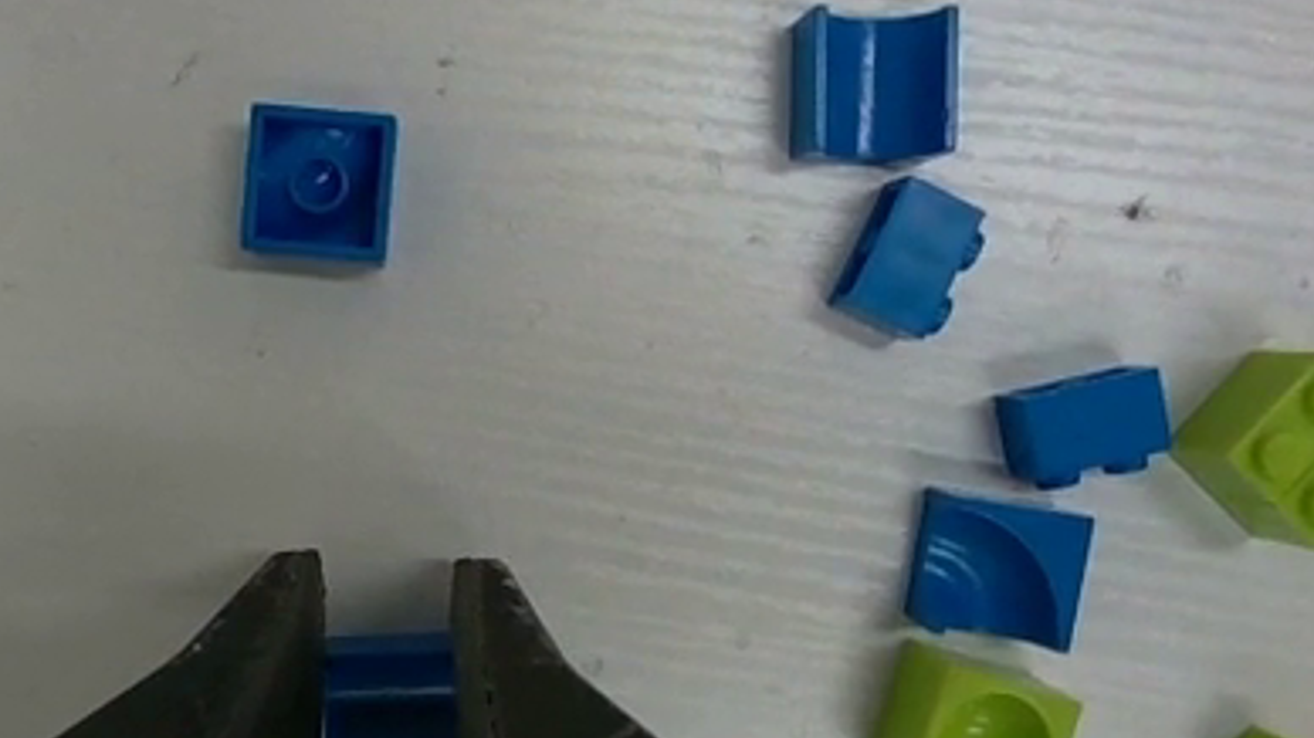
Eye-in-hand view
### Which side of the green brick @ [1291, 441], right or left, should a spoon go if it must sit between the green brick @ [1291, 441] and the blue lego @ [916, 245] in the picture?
left

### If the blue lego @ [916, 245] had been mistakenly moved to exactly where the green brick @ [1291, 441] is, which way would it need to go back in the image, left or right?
left

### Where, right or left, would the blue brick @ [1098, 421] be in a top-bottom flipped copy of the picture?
right

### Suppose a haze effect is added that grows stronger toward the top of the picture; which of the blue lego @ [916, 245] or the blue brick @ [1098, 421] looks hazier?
the blue lego

